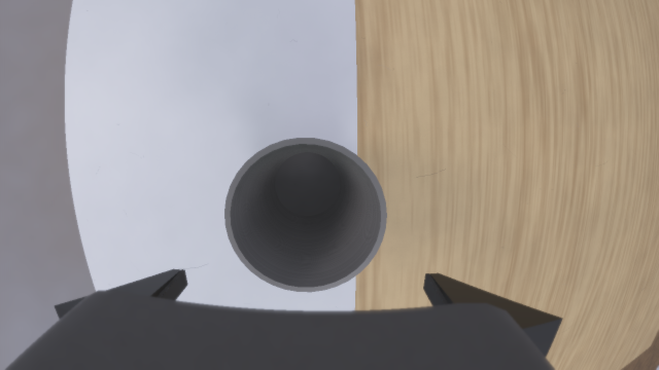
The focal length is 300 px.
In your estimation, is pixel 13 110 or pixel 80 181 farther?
pixel 13 110

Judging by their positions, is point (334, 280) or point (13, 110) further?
point (13, 110)

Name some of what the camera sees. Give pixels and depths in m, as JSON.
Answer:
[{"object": "cup", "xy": [305, 215], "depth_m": 0.236}]

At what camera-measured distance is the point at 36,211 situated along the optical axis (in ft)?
1.188

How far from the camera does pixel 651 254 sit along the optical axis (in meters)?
0.296

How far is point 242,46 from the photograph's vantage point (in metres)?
0.210

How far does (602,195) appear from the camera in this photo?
0.260 m

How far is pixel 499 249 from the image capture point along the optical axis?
0.855 ft

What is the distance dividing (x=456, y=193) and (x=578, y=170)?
0.534 feet

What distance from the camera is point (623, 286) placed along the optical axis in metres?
0.299

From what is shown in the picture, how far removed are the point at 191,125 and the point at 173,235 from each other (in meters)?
0.097

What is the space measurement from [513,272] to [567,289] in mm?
117

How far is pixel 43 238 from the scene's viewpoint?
1.226ft

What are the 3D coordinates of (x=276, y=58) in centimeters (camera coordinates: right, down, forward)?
(-4.0, -9.7, 21.4)

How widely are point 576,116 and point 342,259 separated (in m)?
0.287

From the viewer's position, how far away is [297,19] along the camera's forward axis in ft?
0.684

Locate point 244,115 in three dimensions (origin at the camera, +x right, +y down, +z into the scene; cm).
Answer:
(-6.5, -5.3, 22.1)

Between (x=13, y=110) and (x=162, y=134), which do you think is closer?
(x=162, y=134)
